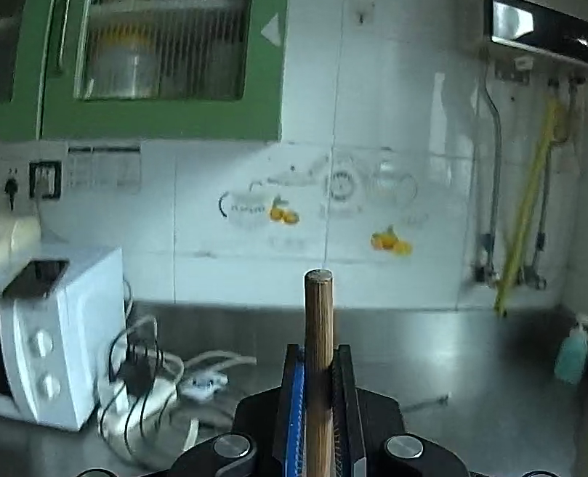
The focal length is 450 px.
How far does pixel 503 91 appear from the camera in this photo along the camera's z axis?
0.93 metres

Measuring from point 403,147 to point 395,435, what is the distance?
0.92 m

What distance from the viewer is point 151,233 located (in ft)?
3.10

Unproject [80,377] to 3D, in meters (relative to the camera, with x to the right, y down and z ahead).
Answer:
(-0.351, 0.224, 0.647)

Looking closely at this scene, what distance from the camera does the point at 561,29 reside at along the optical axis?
0.72m

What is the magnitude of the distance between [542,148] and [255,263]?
70.5cm

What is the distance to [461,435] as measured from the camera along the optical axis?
0.70 meters

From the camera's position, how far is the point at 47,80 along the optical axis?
568 millimetres

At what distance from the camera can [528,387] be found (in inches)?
34.07

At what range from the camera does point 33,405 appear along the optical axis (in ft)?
2.00

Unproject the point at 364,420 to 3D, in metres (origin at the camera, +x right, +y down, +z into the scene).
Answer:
(0.015, 0.039, 0.090)

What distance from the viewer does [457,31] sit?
88.2 cm

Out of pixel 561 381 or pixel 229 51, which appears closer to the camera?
pixel 229 51

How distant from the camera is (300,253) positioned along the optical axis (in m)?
0.98

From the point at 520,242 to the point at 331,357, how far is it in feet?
3.31

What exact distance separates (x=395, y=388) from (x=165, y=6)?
32.69 inches

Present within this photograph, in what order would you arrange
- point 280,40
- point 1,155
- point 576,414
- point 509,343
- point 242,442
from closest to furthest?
point 242,442 < point 280,40 < point 576,414 < point 1,155 < point 509,343

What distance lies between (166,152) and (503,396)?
88.1 centimetres

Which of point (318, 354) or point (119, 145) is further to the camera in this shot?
point (119, 145)

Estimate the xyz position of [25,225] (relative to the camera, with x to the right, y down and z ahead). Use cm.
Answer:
(-55.2, -2.8, 80.3)

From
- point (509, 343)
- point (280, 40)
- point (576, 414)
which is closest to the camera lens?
point (280, 40)

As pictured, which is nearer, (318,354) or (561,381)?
(318,354)

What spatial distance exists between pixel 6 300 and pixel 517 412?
93.4 centimetres
